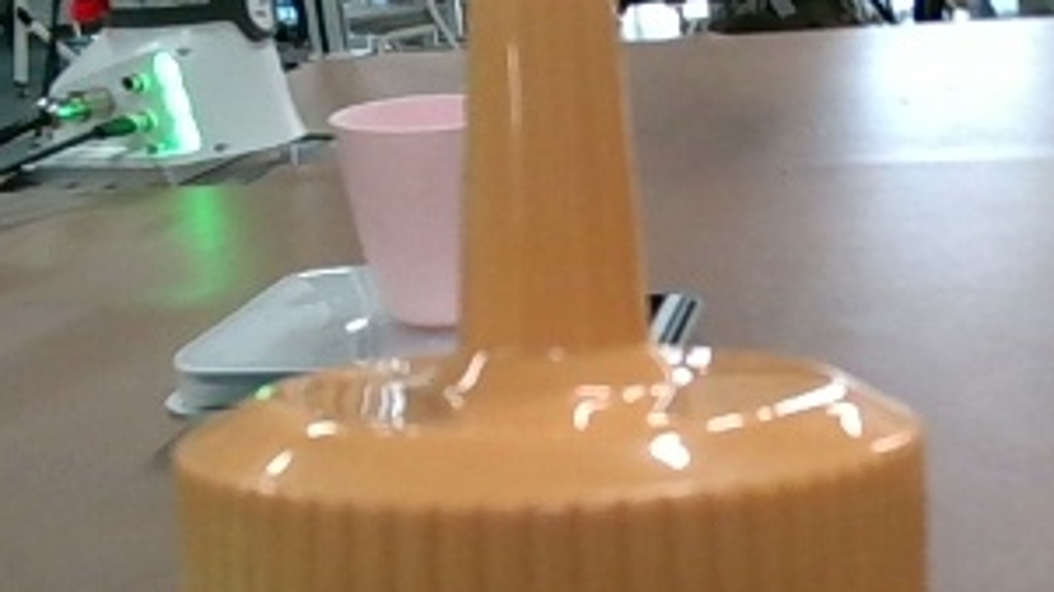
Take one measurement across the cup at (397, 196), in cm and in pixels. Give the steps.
True size: about 9.7 cm
Endpoints: (397, 99), (397, 327)
Size in the image = 327 - 99 = 228 px
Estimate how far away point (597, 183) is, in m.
0.091
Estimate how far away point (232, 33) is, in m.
1.067
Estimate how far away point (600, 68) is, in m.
0.091
